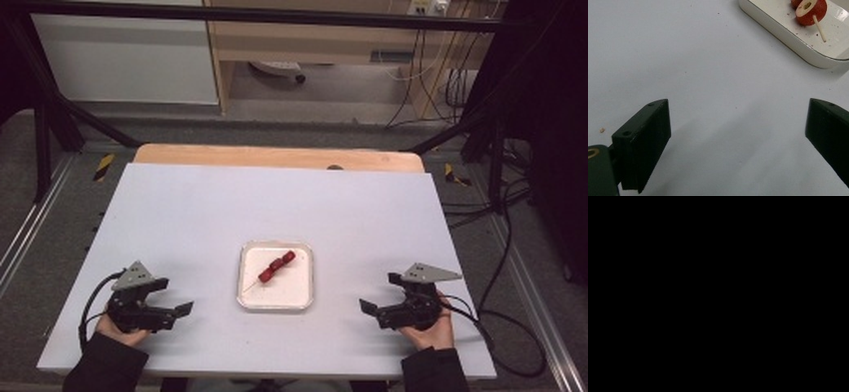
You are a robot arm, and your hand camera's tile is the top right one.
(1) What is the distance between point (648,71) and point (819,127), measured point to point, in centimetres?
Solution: 12.4cm
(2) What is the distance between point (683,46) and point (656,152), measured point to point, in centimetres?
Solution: 11.1cm
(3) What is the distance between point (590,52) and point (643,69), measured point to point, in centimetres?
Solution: 4.6cm
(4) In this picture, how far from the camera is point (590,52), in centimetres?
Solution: 14.2cm
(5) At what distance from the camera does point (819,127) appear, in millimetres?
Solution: 84mm
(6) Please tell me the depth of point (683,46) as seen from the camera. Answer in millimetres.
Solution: 161mm
